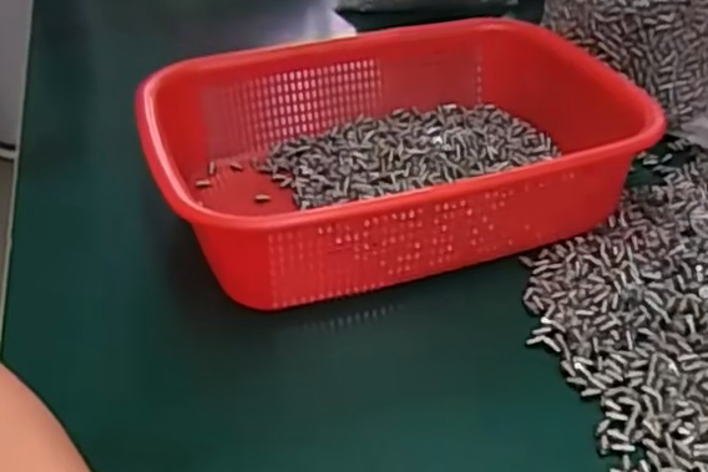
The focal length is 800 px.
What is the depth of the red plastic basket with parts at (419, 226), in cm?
49.5
